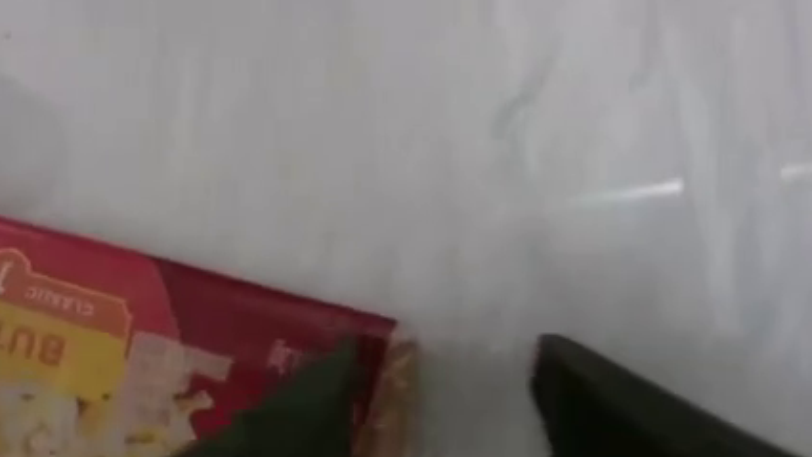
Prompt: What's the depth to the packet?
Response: about 0.104 meters

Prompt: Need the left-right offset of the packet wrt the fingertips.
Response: left: 0.075 meters

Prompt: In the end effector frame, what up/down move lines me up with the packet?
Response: up: 0.003 meters

